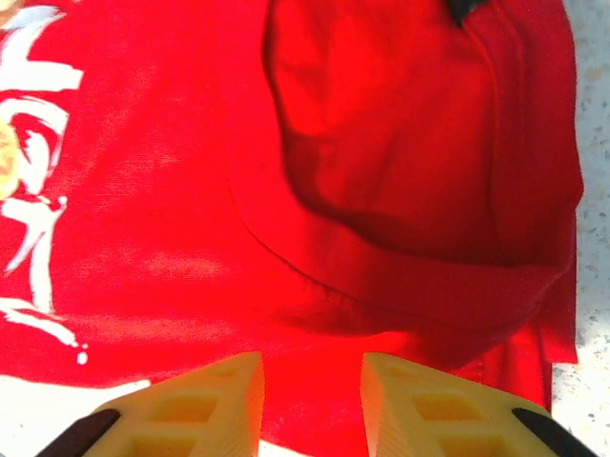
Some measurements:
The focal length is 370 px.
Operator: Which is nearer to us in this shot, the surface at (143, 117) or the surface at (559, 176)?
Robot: The surface at (559, 176)
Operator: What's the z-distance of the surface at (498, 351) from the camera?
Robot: About 4.8 inches
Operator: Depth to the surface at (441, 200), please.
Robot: About 4.7 inches
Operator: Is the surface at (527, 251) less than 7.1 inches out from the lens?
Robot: Yes
